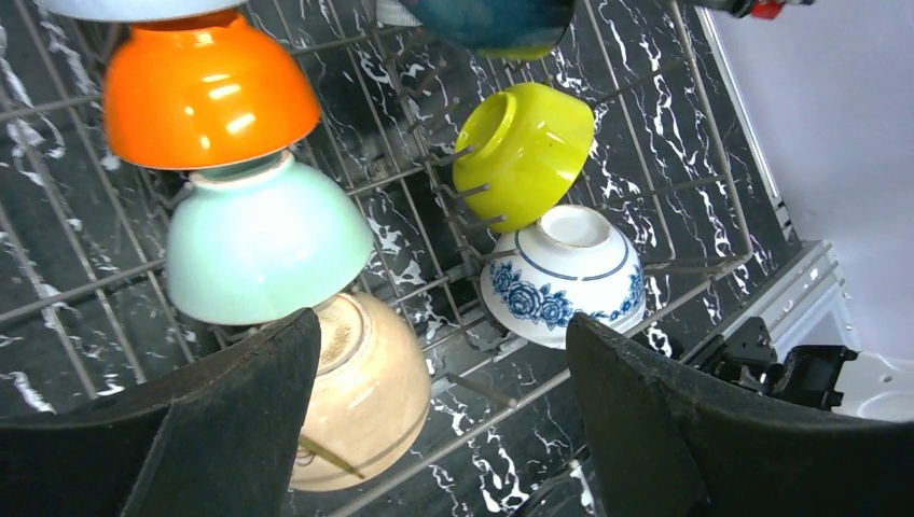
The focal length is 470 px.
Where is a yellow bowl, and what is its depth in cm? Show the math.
Position in the image: (528, 128)
Endpoints: (474, 212), (563, 93)
Size in pixels = sqrt((563 - 474)^2 + (212 - 93)^2) = 149 px
Physical size: about 9.8 cm
Depth = focal length * physical size / size in pixels = 470 * 9.8 / 149 = 30.9 cm
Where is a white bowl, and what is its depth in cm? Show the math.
Position in the image: (569, 275)
Endpoints: (483, 298), (637, 256)
Size in pixels = sqrt((637 - 483)^2 + (298 - 256)^2) = 160 px
Physical size: about 10.7 cm
Depth = focal length * physical size / size in pixels = 470 * 10.7 / 160 = 31.4 cm
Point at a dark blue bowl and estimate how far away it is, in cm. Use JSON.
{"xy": [512, 29], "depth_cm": 17.8}
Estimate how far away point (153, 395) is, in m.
0.079
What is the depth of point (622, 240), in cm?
31.3
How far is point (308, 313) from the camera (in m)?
0.139
